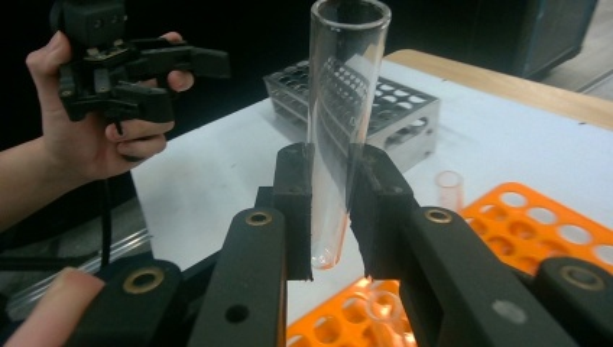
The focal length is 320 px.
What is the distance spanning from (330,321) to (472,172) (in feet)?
0.782

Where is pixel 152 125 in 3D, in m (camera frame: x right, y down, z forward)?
(-0.147, -0.046, 0.301)

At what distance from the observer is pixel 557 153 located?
13.49 inches

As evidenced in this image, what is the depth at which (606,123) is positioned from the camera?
39.3 cm

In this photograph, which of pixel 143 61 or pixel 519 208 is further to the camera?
pixel 143 61

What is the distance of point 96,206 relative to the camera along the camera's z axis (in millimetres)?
1324

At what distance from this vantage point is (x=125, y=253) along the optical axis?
1.203 metres

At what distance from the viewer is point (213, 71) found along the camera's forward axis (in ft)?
1.013

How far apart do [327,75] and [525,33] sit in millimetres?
1666

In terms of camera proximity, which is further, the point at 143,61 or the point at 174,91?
the point at 174,91

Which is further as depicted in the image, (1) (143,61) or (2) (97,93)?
(1) (143,61)

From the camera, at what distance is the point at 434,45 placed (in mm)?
1342

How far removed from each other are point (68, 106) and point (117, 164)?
116 millimetres

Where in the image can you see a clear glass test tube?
[340,123]

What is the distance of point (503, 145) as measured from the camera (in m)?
0.370

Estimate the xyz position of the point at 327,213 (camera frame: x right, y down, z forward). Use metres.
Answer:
(0.006, 0.012, 0.095)

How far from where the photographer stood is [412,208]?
78 mm

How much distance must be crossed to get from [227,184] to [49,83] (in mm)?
210
